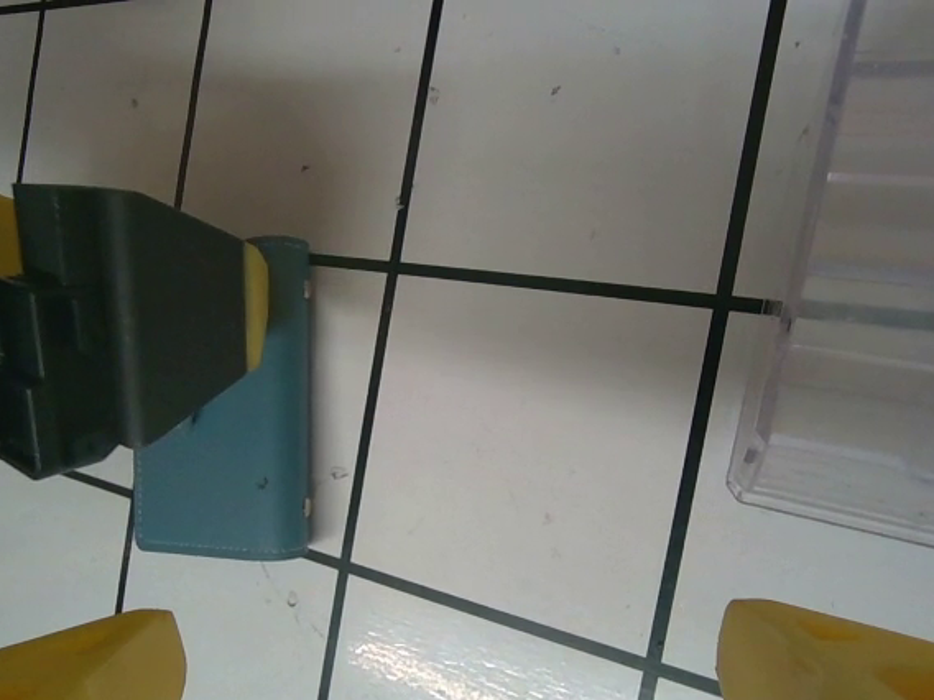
Operator: How far must the arm move sideways so the gripper is aligned with the card holder near 222,495?
Robot: 2.9 inches left
